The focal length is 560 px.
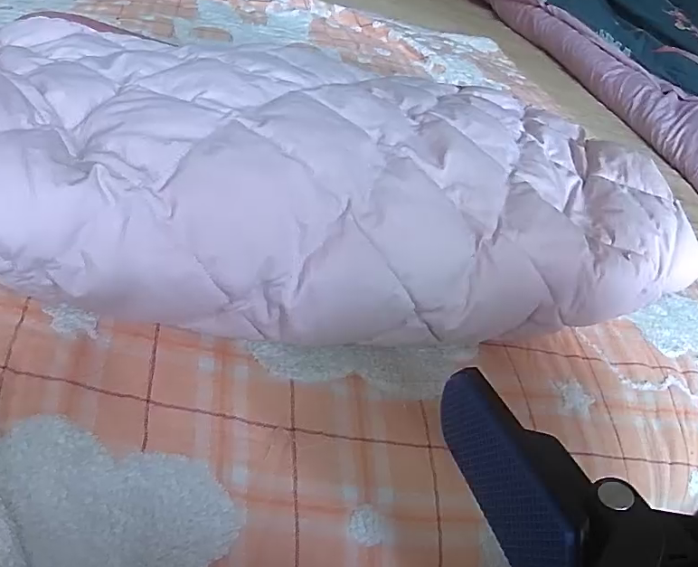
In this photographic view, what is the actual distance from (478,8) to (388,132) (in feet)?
4.013

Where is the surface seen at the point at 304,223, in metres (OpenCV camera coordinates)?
(-0.020, -0.027, 0.253)

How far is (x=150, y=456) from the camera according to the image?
242 mm

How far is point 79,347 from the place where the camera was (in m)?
0.264

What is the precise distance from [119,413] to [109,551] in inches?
2.76

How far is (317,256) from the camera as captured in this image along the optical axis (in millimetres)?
257

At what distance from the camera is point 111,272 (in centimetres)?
22.1

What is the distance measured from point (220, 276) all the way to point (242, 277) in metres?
0.010

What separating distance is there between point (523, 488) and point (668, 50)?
3.829ft

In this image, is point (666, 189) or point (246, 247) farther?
point (666, 189)

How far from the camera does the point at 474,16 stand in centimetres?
120.4

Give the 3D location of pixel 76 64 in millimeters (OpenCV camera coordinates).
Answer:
(-166, -137, 298)

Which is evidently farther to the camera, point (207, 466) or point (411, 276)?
point (411, 276)

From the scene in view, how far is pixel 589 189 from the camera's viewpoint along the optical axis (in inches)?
15.38

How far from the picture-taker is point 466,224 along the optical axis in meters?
0.297

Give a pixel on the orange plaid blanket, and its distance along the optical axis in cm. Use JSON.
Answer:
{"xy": [122, 462], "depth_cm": 23.4}

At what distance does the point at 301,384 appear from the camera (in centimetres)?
30.2

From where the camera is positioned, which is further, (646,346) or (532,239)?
(646,346)
